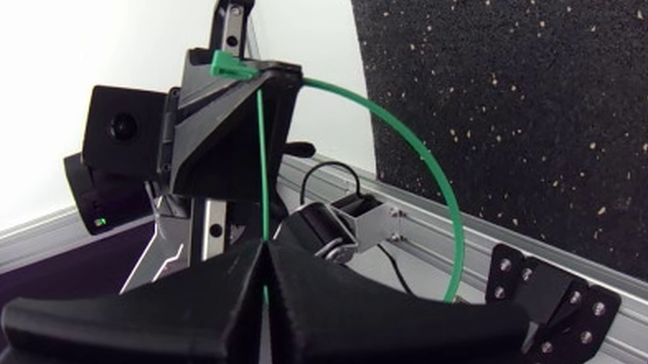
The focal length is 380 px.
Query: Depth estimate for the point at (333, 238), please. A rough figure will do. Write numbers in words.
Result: four hundred sixty-three millimetres
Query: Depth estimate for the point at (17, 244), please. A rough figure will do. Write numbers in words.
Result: five hundred sixty-nine millimetres
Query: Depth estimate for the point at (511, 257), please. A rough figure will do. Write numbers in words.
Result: three hundred forty-nine millimetres
